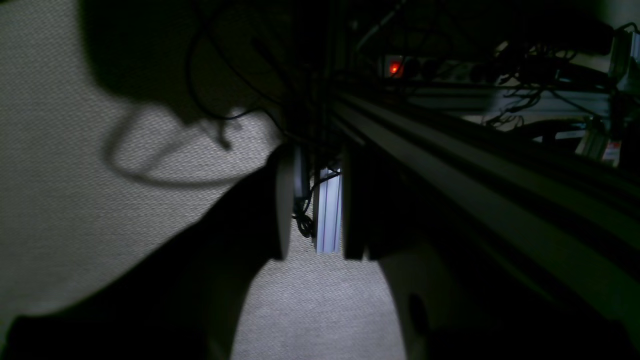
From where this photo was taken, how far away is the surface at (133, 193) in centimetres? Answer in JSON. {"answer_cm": 65.2}
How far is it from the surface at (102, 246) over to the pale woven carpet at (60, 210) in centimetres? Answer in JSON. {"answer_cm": 12.6}
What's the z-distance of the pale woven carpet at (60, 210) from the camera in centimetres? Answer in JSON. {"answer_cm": 63.8}
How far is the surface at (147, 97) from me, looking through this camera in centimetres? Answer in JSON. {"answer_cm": 57.9}
